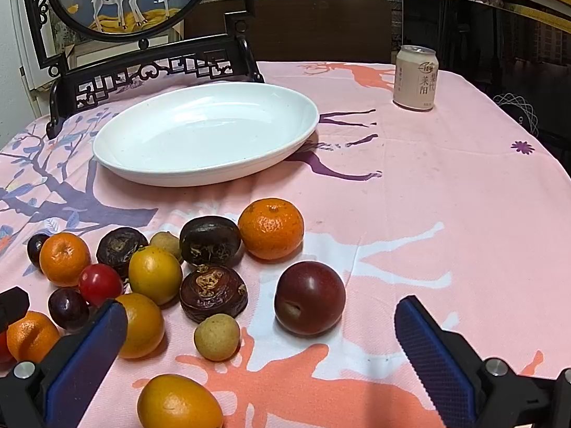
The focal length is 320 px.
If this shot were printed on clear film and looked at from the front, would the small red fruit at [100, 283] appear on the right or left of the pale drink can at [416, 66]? left
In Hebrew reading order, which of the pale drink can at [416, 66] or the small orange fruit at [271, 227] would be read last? the small orange fruit
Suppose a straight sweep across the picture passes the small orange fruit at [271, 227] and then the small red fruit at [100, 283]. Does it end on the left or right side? left
